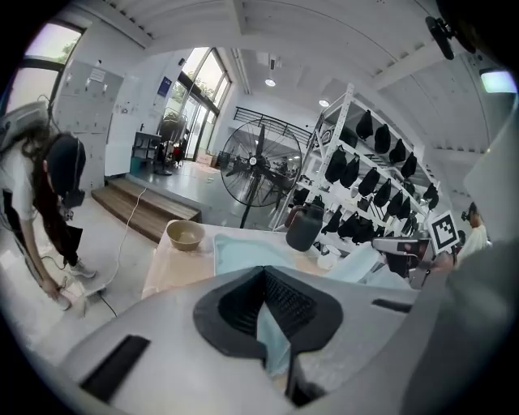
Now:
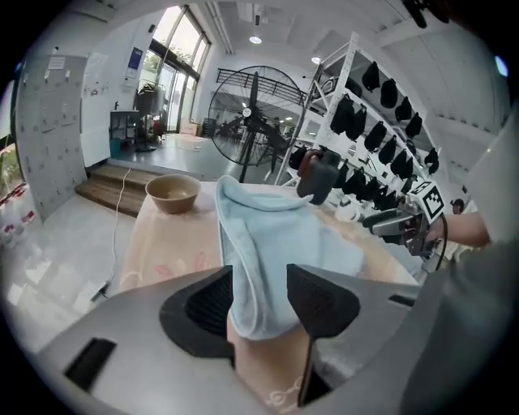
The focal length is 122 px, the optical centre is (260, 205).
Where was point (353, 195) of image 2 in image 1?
[348, 238]
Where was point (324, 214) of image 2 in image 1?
[307, 260]
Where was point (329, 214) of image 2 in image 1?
[312, 261]
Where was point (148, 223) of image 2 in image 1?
[165, 254]
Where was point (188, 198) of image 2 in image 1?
[195, 243]
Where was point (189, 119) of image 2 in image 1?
[206, 150]
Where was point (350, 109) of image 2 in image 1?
[343, 159]
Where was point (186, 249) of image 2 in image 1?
[189, 277]
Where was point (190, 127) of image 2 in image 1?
[205, 158]
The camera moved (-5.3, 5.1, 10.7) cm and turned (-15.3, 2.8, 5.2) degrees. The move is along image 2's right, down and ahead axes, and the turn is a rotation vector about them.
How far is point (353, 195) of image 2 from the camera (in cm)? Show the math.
Match in image 1: (348, 238)
Lens distortion: too large to triangulate
Estimated depth ≈ 102.4 cm
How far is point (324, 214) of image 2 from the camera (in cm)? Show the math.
Match in image 1: (307, 260)
Lens distortion: too large to triangulate
Estimated depth ≈ 43.9 cm
